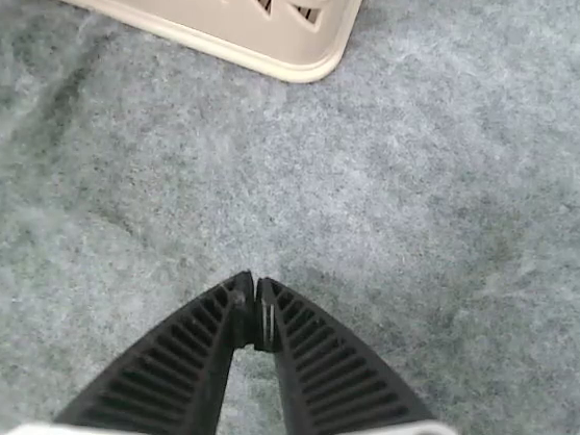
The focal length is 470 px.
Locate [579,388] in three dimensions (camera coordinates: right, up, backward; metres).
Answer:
(0.096, -0.057, -0.157)

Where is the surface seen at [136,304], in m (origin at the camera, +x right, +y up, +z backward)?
(-0.050, -0.028, -0.153)

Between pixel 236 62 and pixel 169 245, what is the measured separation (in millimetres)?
75

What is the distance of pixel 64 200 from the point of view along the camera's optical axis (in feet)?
0.527

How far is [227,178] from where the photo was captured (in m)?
0.169

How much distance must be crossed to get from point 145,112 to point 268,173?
5.1 cm

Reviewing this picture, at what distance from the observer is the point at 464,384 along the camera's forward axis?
0.154 metres

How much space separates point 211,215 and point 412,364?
3.30 inches

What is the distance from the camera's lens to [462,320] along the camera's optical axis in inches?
6.32

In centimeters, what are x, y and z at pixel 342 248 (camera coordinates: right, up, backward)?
(1.8, -1.1, -16.6)

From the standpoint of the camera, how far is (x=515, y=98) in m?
0.189

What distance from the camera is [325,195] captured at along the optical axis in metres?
0.171

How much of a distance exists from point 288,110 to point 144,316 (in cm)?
9.1

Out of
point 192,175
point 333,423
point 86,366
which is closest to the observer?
point 333,423

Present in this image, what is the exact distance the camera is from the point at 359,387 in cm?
8.6

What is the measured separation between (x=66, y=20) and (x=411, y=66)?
0.137 metres

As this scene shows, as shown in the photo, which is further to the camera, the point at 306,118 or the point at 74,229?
the point at 306,118

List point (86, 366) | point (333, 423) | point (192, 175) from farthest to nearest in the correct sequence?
1. point (192, 175)
2. point (86, 366)
3. point (333, 423)

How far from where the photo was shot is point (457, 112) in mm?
186

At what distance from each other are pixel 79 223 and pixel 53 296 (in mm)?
25

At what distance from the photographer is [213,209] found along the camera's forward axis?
165 mm

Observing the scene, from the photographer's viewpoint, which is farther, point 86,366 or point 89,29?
point 89,29

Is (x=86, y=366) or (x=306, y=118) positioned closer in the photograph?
(x=86, y=366)
